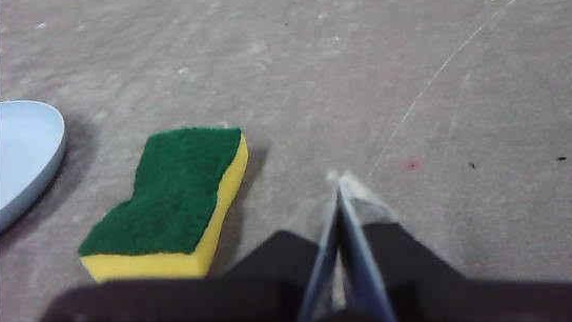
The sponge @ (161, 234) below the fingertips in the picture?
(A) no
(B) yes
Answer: B
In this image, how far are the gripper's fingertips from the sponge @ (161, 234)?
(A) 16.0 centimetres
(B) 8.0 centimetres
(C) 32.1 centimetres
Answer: A
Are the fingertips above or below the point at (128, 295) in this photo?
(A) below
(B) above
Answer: B
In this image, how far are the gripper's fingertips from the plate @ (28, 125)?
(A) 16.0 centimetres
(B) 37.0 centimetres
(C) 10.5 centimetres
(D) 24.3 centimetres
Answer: B
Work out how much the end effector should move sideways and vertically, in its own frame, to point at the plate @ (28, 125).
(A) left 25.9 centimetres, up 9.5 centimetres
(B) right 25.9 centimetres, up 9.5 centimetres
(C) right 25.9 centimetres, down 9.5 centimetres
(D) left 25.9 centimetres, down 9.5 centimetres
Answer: D
